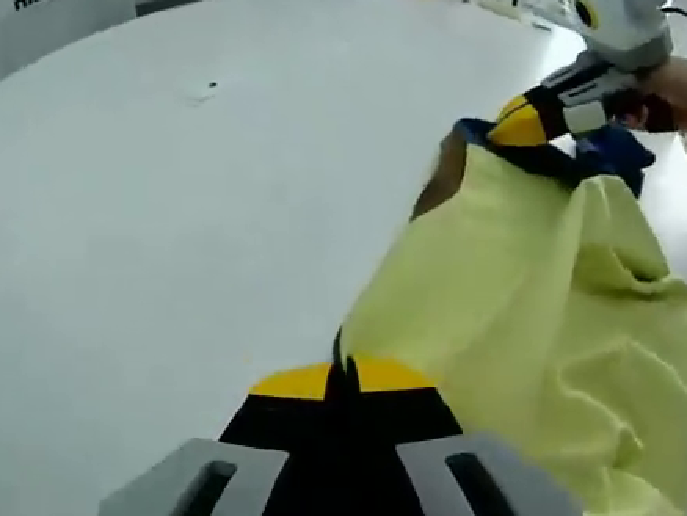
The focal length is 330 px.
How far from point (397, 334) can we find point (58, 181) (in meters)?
0.273

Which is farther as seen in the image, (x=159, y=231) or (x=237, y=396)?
(x=159, y=231)

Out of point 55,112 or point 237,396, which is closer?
point 237,396

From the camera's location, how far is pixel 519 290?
0.151 m

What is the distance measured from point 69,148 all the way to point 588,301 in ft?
1.388

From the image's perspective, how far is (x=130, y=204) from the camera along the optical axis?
18.5 cm

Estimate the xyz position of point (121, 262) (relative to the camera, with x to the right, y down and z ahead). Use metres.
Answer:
(-0.125, 0.007, 0.159)

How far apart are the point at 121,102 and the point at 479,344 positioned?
37.7 centimetres

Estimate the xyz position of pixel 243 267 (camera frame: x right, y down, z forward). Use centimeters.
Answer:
(-5.1, 0.6, 16.7)

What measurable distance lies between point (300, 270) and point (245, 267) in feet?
0.094

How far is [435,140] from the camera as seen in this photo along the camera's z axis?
10.02 inches

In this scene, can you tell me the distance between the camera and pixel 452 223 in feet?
0.581

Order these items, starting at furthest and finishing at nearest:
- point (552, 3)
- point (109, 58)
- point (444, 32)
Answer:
point (552, 3) → point (444, 32) → point (109, 58)

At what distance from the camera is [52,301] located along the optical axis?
0.446 feet

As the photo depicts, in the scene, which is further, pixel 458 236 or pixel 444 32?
pixel 444 32

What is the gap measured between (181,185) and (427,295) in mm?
167

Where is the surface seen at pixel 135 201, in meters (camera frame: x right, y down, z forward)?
(-0.137, -0.033, 0.187)

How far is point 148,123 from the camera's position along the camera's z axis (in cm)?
24.3

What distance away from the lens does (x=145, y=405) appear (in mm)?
118

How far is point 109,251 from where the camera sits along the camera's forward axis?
16.2 centimetres

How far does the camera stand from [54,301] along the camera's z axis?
0.447 ft

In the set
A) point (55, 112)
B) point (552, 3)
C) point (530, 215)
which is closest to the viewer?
point (530, 215)

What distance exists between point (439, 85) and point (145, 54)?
421mm
